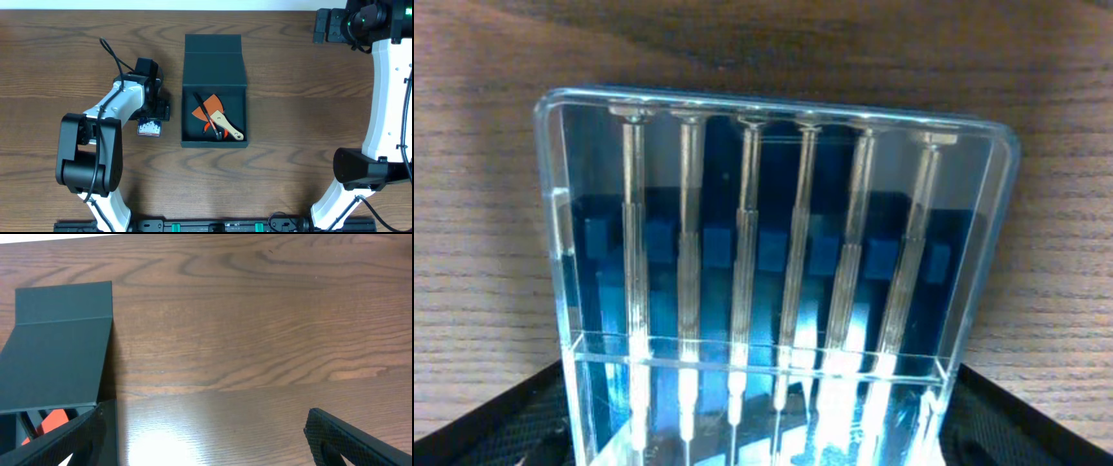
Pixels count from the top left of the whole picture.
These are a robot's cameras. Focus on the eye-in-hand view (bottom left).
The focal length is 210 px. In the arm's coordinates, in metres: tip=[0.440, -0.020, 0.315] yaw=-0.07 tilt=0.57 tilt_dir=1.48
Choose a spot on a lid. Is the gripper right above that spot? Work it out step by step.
Lid: at (58, 356)
Spot straight below the gripper: (203, 389)
Offset right in the picture ≈ -0.269 m
Offset up in the picture ≈ 0.060 m
Picture right, in the arm's axes = (cos(yaw), sin(yaw)) = (cos(-0.07), sin(-0.07)) = (0.998, -0.070)
Picture up, in the arm's axes = (-sin(yaw), cos(yaw)) = (0.070, 0.998)
Move = offset right * picture right + offset up * picture up = -0.269 * (0.998, -0.070) + 0.060 * (0.070, 0.998) = (-0.264, 0.079) m
Target = tip + move = (0.440, -0.020) + (-0.264, 0.079) = (0.176, 0.059) m
Distance to move = sqrt((-0.264)^2 + 0.079^2) = 0.276 m
Lined up (within 0.02 m)? 0.276 >= 0.02, so no
